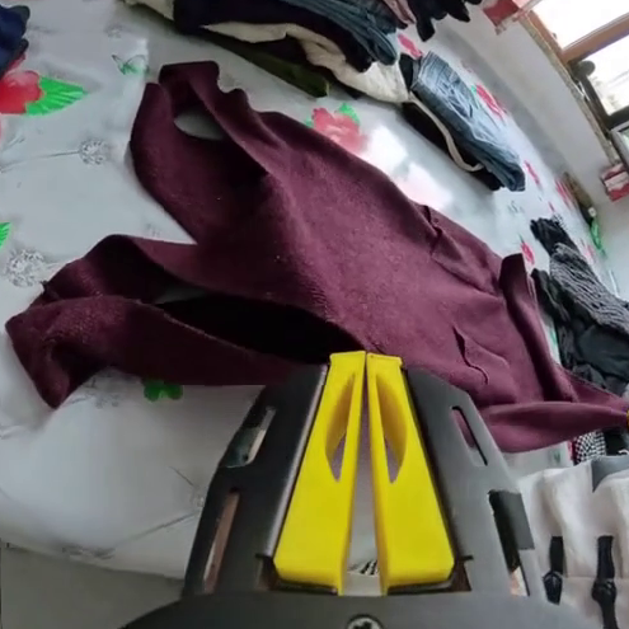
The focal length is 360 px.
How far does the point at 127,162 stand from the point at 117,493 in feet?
1.009

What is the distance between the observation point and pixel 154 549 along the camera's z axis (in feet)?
0.754

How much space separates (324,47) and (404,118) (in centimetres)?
27.9

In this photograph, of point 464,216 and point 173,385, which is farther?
point 464,216

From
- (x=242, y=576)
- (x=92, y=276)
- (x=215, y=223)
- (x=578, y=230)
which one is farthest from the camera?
(x=578, y=230)

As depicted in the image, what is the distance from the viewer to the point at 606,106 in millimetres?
1612

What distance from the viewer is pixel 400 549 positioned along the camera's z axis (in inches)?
2.31

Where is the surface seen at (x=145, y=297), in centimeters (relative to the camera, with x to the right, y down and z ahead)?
(-14.5, -1.6, 29.3)

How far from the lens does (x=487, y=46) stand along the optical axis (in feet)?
4.492

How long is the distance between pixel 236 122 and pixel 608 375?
1.091 metres

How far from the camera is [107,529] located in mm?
216

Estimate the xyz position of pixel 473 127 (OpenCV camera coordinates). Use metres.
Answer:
(0.359, -0.456, 0.741)

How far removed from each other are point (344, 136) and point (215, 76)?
0.234 metres

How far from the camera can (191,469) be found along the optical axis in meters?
0.265

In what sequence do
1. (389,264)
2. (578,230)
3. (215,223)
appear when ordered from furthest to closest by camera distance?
(578,230)
(389,264)
(215,223)

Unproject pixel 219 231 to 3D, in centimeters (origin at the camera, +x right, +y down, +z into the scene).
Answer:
(-9.7, -8.3, 35.5)

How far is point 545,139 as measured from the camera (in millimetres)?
1694

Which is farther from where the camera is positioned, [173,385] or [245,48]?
[245,48]

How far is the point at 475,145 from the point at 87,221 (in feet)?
2.662

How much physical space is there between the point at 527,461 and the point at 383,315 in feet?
1.299

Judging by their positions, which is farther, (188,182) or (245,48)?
(245,48)

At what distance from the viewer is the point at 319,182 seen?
1.492ft

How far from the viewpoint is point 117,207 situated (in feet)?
1.027
